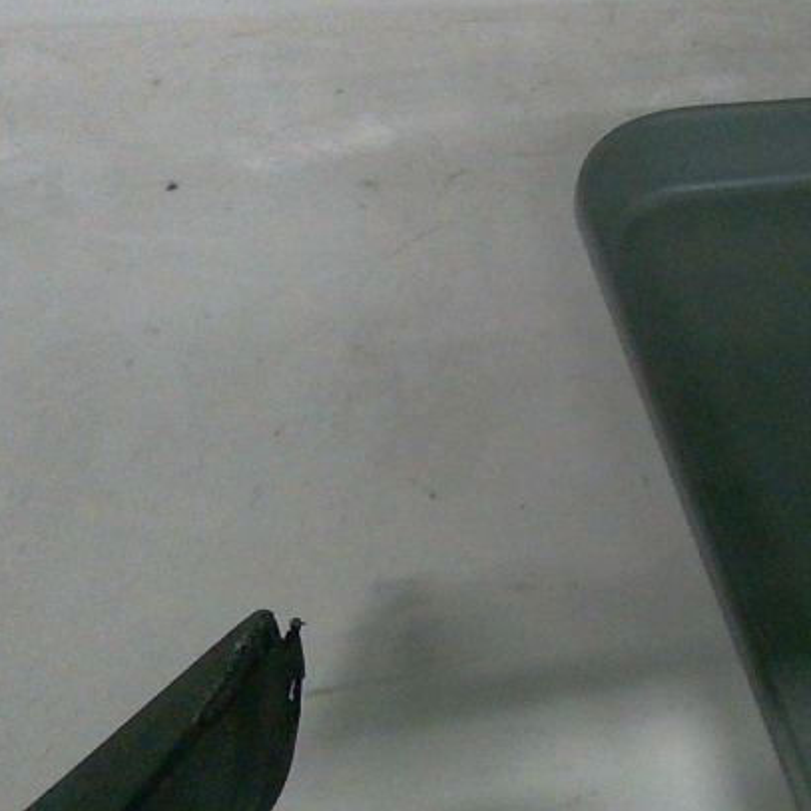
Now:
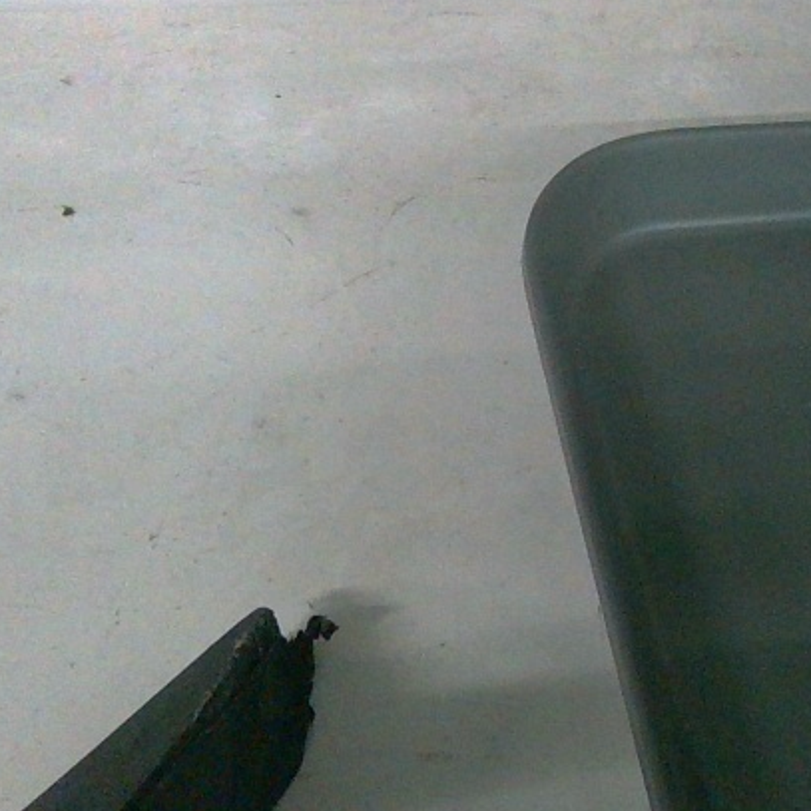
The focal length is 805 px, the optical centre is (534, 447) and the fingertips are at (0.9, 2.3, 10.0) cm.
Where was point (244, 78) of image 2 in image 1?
[308, 77]
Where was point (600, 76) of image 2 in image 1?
[614, 70]
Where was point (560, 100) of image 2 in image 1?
[581, 90]
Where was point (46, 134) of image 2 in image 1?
[145, 125]
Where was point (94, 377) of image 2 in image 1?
[202, 325]
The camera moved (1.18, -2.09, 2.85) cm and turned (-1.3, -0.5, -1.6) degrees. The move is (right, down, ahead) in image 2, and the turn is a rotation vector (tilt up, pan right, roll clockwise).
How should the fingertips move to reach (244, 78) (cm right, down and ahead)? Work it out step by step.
Match in image 1: (308, 77)
Lens distortion: small
Without the rotation = (308, 77) rotated by (1.3, 0.5, 1.6) degrees = (324, 49)
Parallax in x = 324 - 244 = 80 px
Pixels from centre = 324 - 534 = -210 px
Depth = (focal length * move right - pixels from centre * move ahead) / parallax = (805 * 1.18 - (-210) * 2.85) / 80 = (949.9 - (-598.5)) / 80 = 1548.4 / 80 = 19.4 cm
Right of the camera = (x - centre x) * depth / focal length = (244 - 534) * 19.4 / 805 = -7.0 cm
Down from the camera = (y - centre y) * depth / focal length = (78 - 447) * 19.4 / 805 = -8.9 cm
Offset = (right, down, depth) - fingertips = (-7.0, -8.9, 19.4) - (0.9, 2.3, 10.0) = (-7.9, -11.2, 9.4) cm
If I closed now, would that point be between the fingertips? no
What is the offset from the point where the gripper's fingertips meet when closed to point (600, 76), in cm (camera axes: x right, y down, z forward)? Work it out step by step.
Match in image 1: (614, 70)
Lens distortion: small
Without the rotation = (614, 70) rotated by (1.3, 0.5, 1.6) degrees = (633, 50)
Parallax in x = 633 - 600 = 33 px
Pixels from centre = 633 - 534 = 99 px
Depth = (focal length * move right - pixels from centre * move ahead) / parallax = (805 * 1.18 - 99 * 2.85) / 33 = (949.9 - 282.15) / 33 = 667.75 / 33 = 20.2 cm
Right of the camera = (x - centre x) * depth / focal length = (600 - 534) * 20.2 / 805 = 1.7 cm
Down from the camera = (y - centre y) * depth / focal length = (76 - 447) * 20.2 / 805 = -9.3 cm
Offset = (right, down, depth) - fingertips = (1.7, -9.3, 20.2) - (0.9, 2.3, 10.0) = (0.8, -11.6, 10.2) cm
If I closed now, would that point be between the fingertips? no
